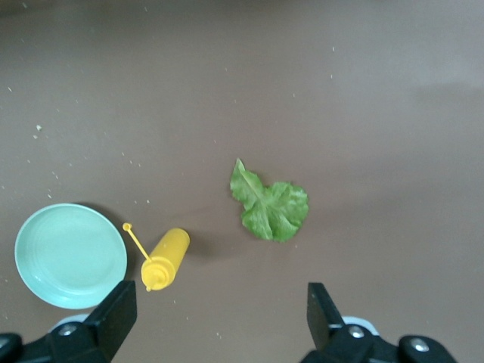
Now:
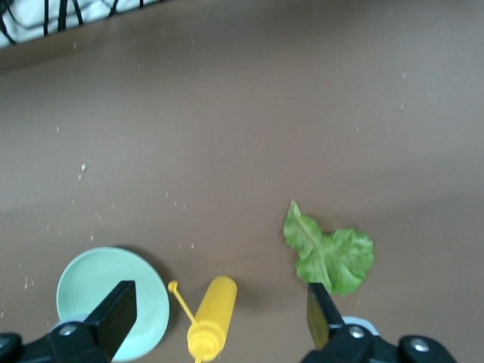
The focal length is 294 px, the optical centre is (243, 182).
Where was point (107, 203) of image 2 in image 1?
[64, 162]
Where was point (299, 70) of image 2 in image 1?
[243, 40]
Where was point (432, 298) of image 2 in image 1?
[356, 241]
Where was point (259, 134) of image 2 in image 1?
[207, 98]
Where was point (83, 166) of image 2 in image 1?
[38, 127]
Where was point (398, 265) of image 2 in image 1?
[328, 214]
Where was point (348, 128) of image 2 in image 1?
[286, 94]
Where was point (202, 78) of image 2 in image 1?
[154, 44]
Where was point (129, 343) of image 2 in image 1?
[89, 293]
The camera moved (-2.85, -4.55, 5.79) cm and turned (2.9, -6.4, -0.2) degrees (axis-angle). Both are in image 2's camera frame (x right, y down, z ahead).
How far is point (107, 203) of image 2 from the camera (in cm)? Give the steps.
Same point in image 1: (64, 162)
Lens distortion: small
Corrected for the turn = (64, 162) rotated by (-2.9, 6.4, 0.2) degrees = (107, 177)
Disparity in y = 177 - 203 = -26 px
Pixels from centre = 177 - 182 = -5 px
Depth = (focal length * move down - pixels from centre * move ahead) / disparity = (294 * (-4.55) - (-5) * 5.79) / (-26) = (-1337.7 - (-28.95)) / (-26) = -1308.75 / (-26) = 50.3 cm
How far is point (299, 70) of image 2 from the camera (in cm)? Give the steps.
Same point in image 1: (243, 40)
Lens distortion: small
Corrected for the turn = (243, 40) rotated by (-2.9, 6.4, 0.2) degrees = (276, 57)
Disparity in x = 276 - 299 = -23 px
Pixels from centre = 276 - 243 = 33 px
Depth = (focal length * move right - pixels from centre * move ahead) / disparity = (294 * (-2.85) - 33 * 5.79) / (-23) = (-837.9 - 191.07) / (-23) = -1028.97 / (-23) = 44.7 cm
